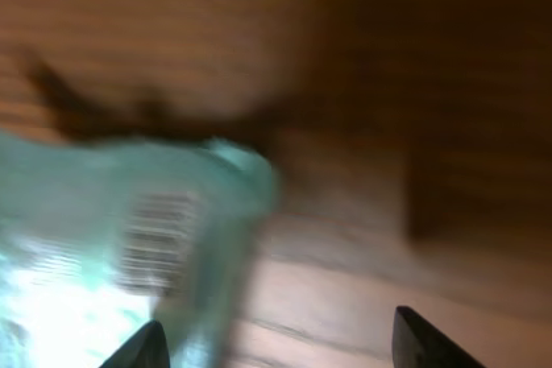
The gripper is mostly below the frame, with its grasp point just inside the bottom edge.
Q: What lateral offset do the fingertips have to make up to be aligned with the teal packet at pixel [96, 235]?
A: left: 2.1 in
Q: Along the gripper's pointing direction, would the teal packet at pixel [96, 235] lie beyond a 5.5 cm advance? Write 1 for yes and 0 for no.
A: 0
